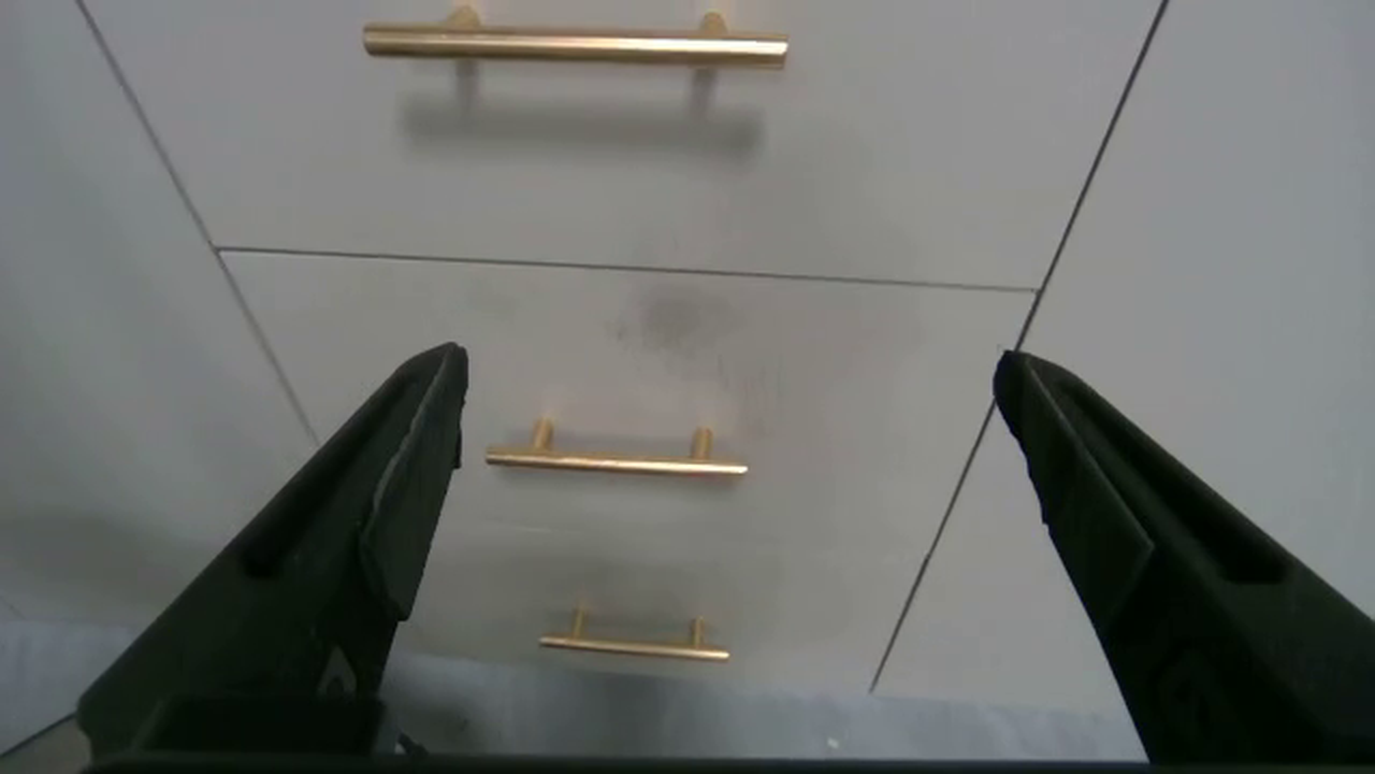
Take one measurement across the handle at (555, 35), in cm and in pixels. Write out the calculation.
True span ≈ 14.1 cm
Endpoints: (364, 31), (787, 42)
Span in the image = sqrt((787 - 364)^2 + (42 - 31)^2) = 423 px
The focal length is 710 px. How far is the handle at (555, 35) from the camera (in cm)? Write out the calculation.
Depth = focal length * true span / span in the image = 710 * 14.1 / 423 = 23.7 cm
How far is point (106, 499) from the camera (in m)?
0.52
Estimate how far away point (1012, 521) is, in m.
0.48
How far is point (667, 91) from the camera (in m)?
0.28
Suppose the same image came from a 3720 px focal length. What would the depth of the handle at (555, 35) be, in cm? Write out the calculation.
Depth = focal length * true span / span in the image = 3720 * 14.1 / 423 = 124.0 cm
